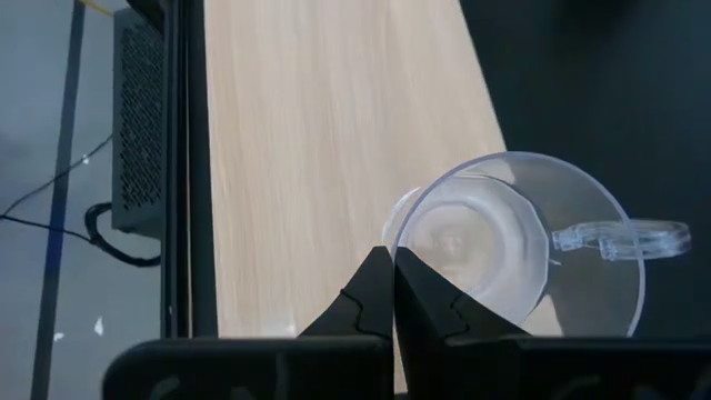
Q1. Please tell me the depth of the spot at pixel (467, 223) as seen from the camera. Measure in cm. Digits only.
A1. 16.2

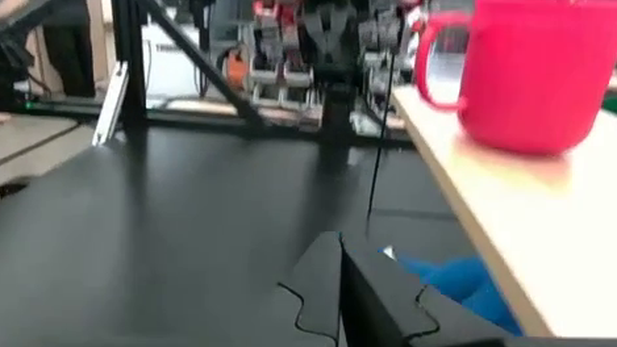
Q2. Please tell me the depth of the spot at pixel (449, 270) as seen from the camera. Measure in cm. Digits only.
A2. 33.9

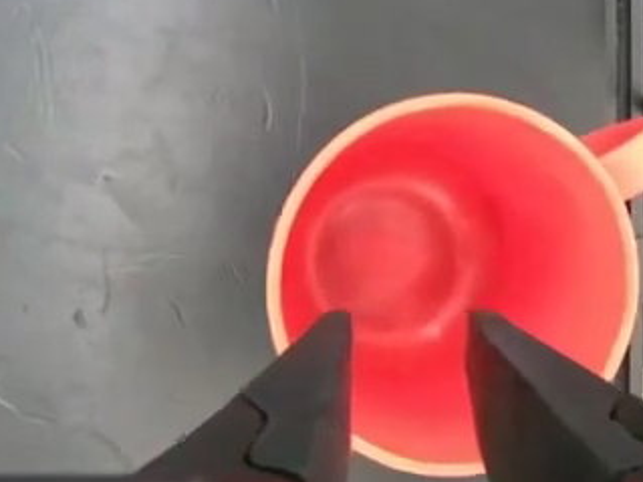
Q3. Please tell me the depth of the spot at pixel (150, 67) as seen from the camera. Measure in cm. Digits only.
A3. 22.6

